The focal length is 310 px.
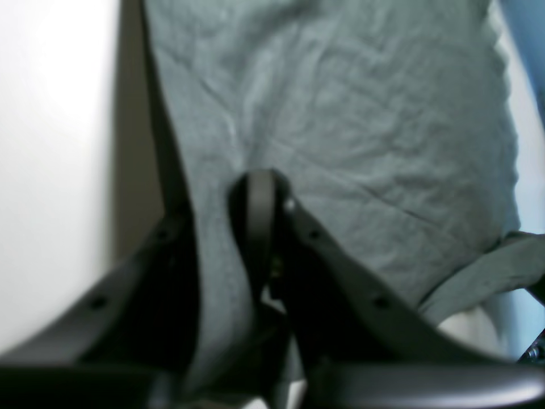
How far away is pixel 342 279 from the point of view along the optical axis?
7.2 cm

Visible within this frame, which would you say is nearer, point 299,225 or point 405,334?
point 405,334

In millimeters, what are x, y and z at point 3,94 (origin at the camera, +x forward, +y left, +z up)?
(74, 71, 29)

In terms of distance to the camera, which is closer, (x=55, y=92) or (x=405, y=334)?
(x=405, y=334)

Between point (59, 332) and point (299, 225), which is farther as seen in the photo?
point (299, 225)

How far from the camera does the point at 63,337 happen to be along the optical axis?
5.4cm

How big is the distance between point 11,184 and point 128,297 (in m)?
0.048

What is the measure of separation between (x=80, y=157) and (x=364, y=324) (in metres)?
0.089

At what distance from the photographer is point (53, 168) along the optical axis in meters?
0.083

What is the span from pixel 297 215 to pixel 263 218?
11 mm

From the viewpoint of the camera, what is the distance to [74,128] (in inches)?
3.41

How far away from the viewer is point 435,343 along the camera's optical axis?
0.190 ft

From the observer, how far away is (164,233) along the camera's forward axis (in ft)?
0.290

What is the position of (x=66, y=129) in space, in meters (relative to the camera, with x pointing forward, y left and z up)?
(0.085, 0.061, 0.022)

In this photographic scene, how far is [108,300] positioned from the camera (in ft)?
0.209

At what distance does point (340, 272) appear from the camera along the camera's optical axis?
7.4cm

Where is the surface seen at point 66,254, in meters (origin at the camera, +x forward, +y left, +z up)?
(0.087, 0.062, -0.015)

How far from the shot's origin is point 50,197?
0.083 metres

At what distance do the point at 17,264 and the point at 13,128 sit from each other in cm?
3.7

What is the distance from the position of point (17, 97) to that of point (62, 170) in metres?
0.022
